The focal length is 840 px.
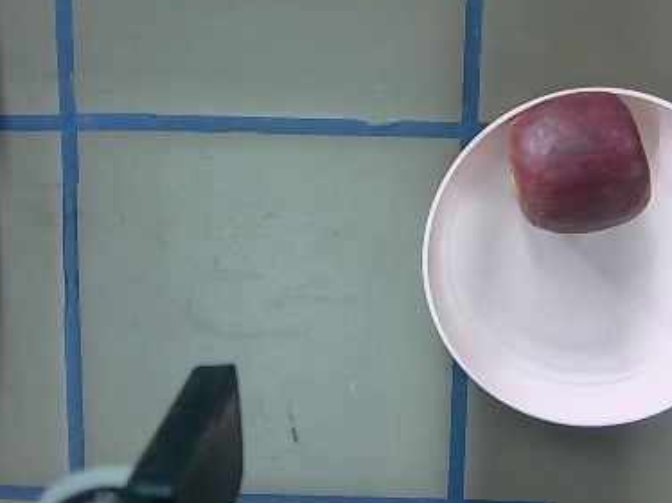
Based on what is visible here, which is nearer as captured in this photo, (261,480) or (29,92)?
(29,92)

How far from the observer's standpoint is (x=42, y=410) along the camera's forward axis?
22.06 inches

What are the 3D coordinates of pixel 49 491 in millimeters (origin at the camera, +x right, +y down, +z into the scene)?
(-180, 151, 570)

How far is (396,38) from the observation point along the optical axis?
19.14 inches

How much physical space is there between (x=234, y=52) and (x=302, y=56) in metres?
0.040

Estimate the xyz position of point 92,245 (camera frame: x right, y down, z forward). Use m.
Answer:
(-0.147, -0.005, 0.534)

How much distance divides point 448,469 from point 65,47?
0.348 meters

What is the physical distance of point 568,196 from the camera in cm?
42.4

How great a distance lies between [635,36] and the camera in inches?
18.47

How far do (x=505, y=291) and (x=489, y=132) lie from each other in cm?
9.9

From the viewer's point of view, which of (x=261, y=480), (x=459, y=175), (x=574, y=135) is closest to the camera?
(x=574, y=135)

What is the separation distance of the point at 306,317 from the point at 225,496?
1.271 ft

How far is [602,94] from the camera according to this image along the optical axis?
430 mm

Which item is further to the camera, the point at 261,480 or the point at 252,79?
the point at 261,480

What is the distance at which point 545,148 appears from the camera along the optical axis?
1.386ft

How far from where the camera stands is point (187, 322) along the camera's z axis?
0.538 meters

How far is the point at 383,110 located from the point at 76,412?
27.1cm

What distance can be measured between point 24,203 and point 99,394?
0.127m

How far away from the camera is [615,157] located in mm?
412

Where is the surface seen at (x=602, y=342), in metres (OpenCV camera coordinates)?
(0.162, 0.056, 0.504)

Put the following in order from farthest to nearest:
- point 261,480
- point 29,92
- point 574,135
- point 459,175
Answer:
point 261,480, point 29,92, point 459,175, point 574,135

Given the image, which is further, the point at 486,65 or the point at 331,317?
the point at 331,317

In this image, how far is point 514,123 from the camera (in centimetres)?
44.5
